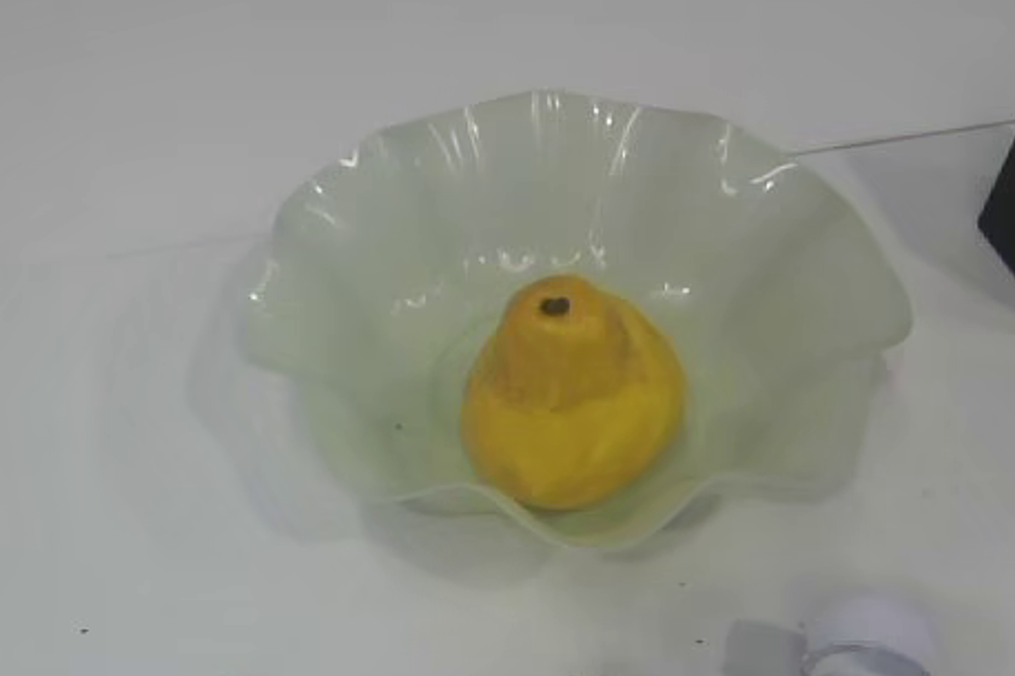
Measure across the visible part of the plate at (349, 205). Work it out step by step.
True span ≈ 20.9 cm
Edge pixels: (268, 249), (876, 382)
Span in the image = √((876 - 268)² + (382 - 249)²) = 622 px
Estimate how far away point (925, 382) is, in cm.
40.6
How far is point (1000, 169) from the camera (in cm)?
48.3
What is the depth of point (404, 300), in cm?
43.1
